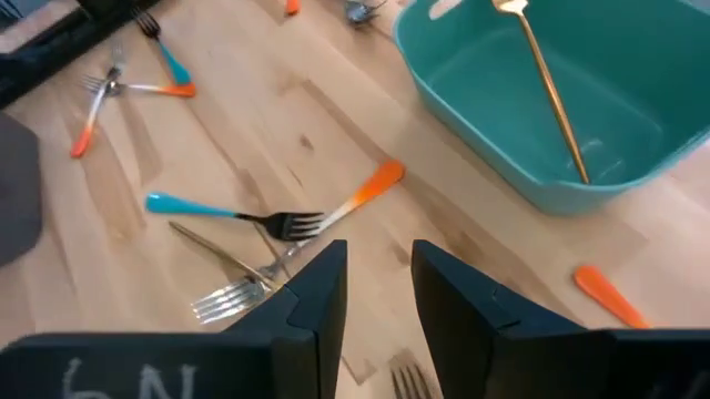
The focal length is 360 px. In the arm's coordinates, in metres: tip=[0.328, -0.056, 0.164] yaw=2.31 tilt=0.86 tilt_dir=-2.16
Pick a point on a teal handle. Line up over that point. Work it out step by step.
Teal handle: pixel (161, 203)
Spot straight below the gripper: (435, 328)
Offset right in the image ≈ -0.254 m
Offset up in the image ≈ 0.125 m
Image right, in the arm's axes = (cos(yaw), sin(yaw)) = (cos(2.31), sin(2.31)) = (-0.674, 0.739)
Image up, in the arm's axes = (-sin(yaw), cos(yaw)) = (-0.739, -0.674)
Move = offset right × image right + offset up × image up = -0.254 × (-0.674, 0.739) + 0.125 × (-0.739, -0.674) = (0.079, -0.272) m
Goal = tip + move = (0.328, -0.056) + (0.079, -0.272) = (0.407, -0.328) m
Length of the move = √(0.079² + (-0.272)²) = 0.283 m
Lined up before the move (within 0.02 m)? 0.283 ≥ 0.02, so no
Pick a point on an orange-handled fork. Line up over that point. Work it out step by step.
Orange-handled fork: pixel (590, 278)
Spot straight below the gripper: (435, 328)
Offset right in the image ≈ 0.108 m
Offset up in the image ≈ 0.028 m
Image right, in the arm's axes = (cos(yaw), sin(yaw)) = (cos(2.31), sin(2.31)) = (-0.674, 0.739)
Image up, in the arm's axes = (-sin(yaw), cos(yaw)) = (-0.739, -0.674)
Move = offset right × image right + offset up × image up = 0.108 × (-0.674, 0.739) + 0.028 × (-0.739, -0.674) = (-0.093, 0.061) m
Goal = tip + move = (0.328, -0.056) + (-0.093, 0.061) = (0.235, 0.005) m
Length of the move = √((-0.093)² + 0.061²) = 0.111 m
Lined up before the move (within 0.02 m)? 0.111 ≥ 0.02, so no
